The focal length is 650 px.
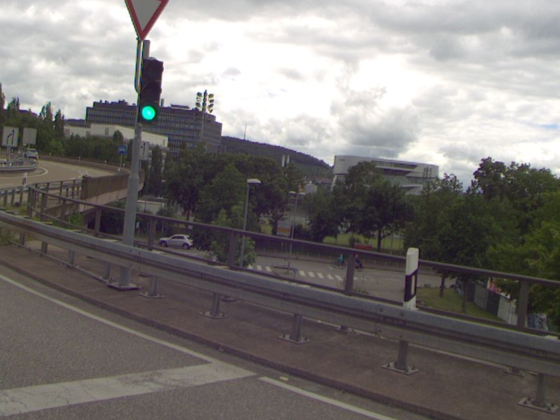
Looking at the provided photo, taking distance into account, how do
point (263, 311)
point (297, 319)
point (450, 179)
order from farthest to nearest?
point (450, 179), point (263, 311), point (297, 319)

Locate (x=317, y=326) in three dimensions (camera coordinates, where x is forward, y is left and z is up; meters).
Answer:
(8.32, -0.47, -1.42)

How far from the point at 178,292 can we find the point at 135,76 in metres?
3.16

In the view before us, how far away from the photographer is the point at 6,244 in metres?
13.3

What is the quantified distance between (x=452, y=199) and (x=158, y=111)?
5327 cm

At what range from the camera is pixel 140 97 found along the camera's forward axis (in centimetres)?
934

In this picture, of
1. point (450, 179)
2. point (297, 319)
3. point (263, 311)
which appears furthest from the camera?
point (450, 179)

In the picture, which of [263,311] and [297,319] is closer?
[297,319]

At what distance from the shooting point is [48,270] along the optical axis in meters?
10.6

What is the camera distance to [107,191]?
3743 centimetres

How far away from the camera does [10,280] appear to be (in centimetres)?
955

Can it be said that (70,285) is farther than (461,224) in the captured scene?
No

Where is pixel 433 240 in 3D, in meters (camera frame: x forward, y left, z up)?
(54.76, -12.68, -2.37)

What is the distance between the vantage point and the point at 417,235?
2407 inches

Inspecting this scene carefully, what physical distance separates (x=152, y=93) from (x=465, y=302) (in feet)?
162

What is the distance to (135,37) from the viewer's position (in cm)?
963

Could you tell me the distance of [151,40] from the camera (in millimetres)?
9543

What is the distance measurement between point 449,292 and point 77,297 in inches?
2440

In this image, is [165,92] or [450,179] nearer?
[165,92]

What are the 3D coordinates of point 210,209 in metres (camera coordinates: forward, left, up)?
(51.18, 5.58, 0.10)

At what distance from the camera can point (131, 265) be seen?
29.4 feet

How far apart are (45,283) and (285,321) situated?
12.4 feet

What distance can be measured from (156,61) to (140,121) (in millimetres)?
837
